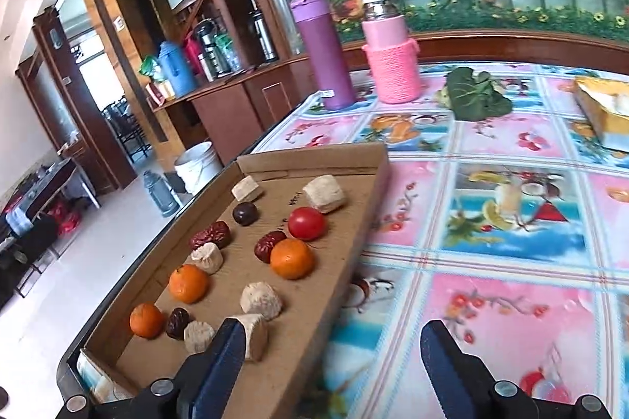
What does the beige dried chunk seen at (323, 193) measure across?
1.3 in
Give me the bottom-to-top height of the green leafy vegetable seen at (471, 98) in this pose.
2.4 in
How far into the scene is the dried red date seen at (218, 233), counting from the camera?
12.0 in
